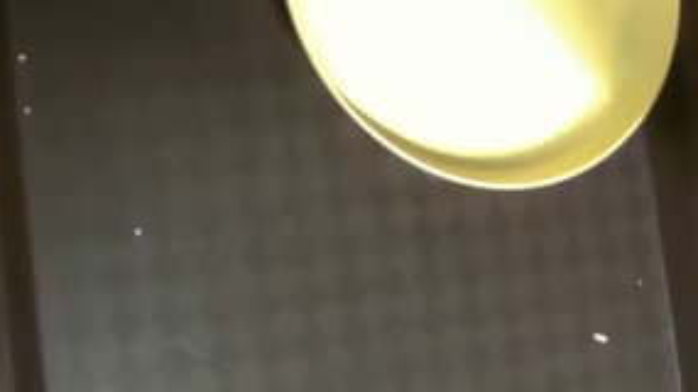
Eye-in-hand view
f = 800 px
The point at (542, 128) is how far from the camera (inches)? 13.8 inches
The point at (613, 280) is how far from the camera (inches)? 14.4 inches
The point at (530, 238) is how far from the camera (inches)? 13.8 inches
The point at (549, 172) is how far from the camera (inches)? 13.4 inches
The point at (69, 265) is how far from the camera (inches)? 10.7 inches
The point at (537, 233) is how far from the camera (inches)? 13.8 inches
